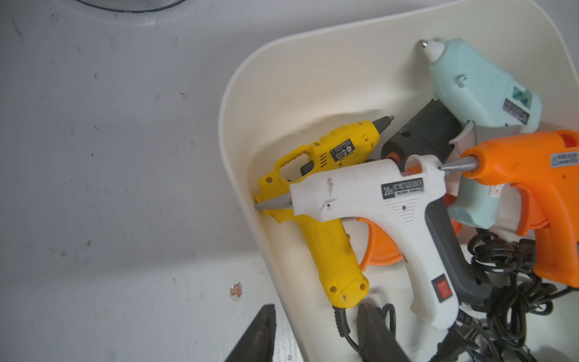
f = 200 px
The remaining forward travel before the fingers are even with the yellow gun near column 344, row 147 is 8.4 cm.
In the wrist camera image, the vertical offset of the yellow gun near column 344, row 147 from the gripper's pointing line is 4.4 cm up.
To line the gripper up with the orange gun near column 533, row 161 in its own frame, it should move 14.8 cm to the right and 4.4 cm up.
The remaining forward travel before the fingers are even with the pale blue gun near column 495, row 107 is 9.0 cm.
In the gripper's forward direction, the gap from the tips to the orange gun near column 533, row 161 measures 5.7 cm.
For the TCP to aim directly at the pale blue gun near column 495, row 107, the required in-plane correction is 14.2 cm to the right and 7.0 cm up.
